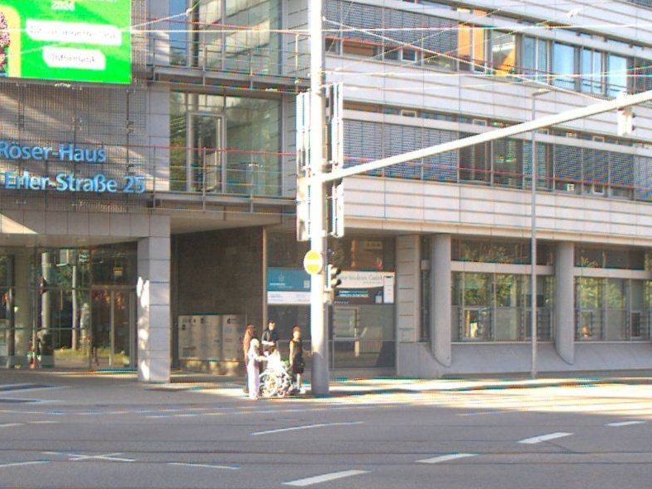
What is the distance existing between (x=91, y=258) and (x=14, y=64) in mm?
8908

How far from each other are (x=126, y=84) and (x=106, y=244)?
7.68 meters

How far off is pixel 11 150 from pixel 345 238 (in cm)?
1186

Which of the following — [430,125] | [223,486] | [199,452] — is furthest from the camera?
[430,125]

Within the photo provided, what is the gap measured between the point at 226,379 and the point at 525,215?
11.9 m

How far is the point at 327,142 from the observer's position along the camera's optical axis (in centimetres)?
3606

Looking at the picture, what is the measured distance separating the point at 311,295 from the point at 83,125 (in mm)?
8992

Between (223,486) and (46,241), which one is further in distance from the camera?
(46,241)

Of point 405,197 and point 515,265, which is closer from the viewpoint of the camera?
point 405,197

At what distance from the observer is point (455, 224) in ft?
137

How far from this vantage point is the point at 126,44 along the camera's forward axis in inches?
1396

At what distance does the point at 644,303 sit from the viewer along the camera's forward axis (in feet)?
166

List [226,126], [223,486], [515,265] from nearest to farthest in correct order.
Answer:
[223,486] → [226,126] → [515,265]

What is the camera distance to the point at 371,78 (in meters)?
39.7

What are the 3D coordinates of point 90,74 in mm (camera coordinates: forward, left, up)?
(34993, 6181, 4266)

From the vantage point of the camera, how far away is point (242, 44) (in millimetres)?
40149

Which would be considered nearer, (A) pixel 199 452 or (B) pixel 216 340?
(A) pixel 199 452

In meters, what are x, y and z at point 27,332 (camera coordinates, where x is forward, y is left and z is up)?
(42.41, 9.62, -2.68)

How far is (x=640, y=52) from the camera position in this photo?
159ft

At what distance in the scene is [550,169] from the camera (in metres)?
45.0

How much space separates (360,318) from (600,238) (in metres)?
9.69

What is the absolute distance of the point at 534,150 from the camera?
43.6 metres

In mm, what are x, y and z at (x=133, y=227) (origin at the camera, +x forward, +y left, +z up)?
(36594, 5299, 451)
